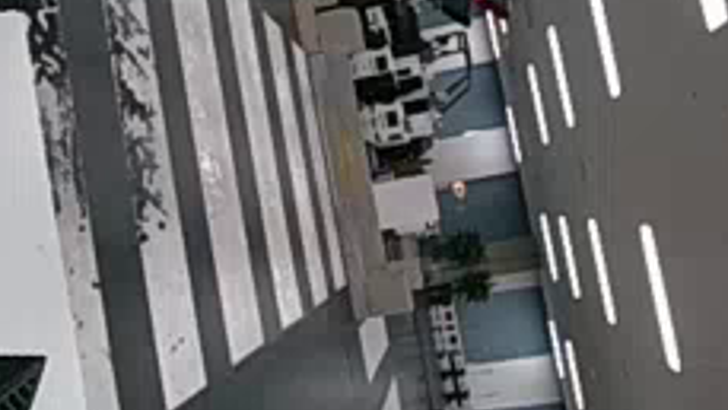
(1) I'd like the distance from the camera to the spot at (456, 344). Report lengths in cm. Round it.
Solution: 1444 centimetres
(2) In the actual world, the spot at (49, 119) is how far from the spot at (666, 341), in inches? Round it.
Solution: 225 inches
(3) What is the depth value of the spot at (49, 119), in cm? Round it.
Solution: 198 centimetres
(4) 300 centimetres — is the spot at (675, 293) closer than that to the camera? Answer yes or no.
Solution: No
